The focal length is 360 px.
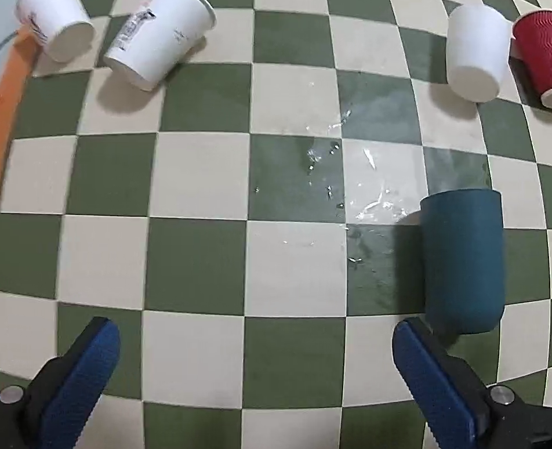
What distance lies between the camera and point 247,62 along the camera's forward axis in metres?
0.31

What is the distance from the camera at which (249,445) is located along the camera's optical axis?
0.24 metres

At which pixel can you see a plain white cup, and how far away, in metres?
(476, 51), 0.272 metres

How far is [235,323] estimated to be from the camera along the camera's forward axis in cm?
26.5

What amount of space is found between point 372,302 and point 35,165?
0.32m

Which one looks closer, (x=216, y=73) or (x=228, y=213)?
(x=228, y=213)

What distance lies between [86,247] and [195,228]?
0.10m

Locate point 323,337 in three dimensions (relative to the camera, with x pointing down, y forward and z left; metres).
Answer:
(0.088, 0.268, -0.038)

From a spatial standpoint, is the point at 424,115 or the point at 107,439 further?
the point at 424,115

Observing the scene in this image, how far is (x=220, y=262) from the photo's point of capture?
0.27m

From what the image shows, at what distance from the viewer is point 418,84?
0.32 m

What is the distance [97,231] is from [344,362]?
0.23 m

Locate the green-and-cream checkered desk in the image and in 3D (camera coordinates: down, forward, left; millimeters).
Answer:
(194, 183), at (-34, 284, 66)

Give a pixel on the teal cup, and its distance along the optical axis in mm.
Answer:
[462,260], 234 mm

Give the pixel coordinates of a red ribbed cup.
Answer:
(546, 57)

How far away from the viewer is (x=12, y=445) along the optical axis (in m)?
0.05

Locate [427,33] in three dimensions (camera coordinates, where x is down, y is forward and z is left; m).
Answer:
(-0.217, 0.341, -0.178)

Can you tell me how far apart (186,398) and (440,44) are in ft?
1.43

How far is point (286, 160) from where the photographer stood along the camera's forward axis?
294 millimetres

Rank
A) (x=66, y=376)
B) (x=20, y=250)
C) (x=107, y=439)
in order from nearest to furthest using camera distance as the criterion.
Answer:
(x=66, y=376), (x=107, y=439), (x=20, y=250)

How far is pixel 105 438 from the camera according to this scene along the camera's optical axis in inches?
9.21
